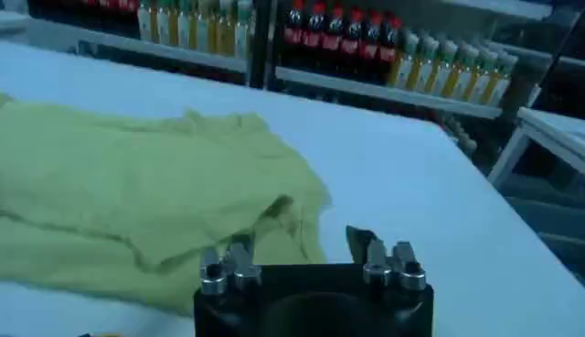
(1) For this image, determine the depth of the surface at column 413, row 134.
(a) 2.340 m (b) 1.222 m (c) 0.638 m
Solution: (c) 0.638 m
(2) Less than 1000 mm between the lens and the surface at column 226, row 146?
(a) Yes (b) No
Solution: (a) Yes
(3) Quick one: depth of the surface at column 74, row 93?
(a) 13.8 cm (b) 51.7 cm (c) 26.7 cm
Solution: (b) 51.7 cm
